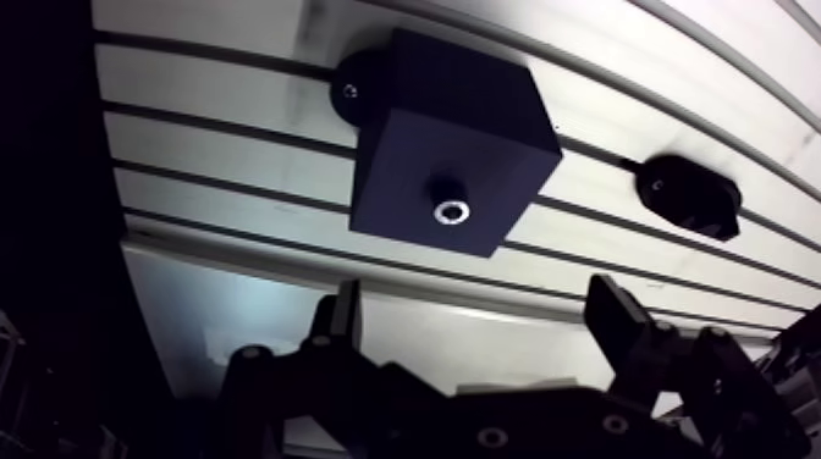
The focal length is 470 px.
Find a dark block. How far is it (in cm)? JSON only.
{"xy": [457, 130], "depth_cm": 17.6}
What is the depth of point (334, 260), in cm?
36.1
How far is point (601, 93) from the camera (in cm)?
23.5
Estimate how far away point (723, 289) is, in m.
0.402
